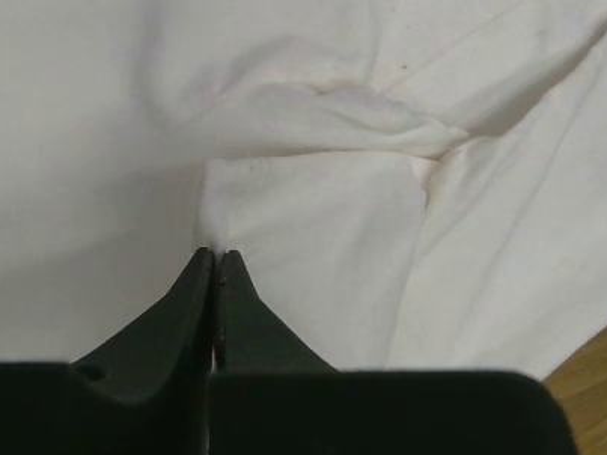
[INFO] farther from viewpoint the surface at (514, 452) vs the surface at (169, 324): the surface at (169, 324)
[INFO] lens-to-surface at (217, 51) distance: 7.1 inches
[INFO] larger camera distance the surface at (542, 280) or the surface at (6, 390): the surface at (542, 280)
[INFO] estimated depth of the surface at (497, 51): 8.4 inches
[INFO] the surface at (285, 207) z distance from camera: 7.5 inches
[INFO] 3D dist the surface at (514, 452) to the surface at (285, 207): 6.3 inches
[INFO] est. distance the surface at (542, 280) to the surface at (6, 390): 9.0 inches
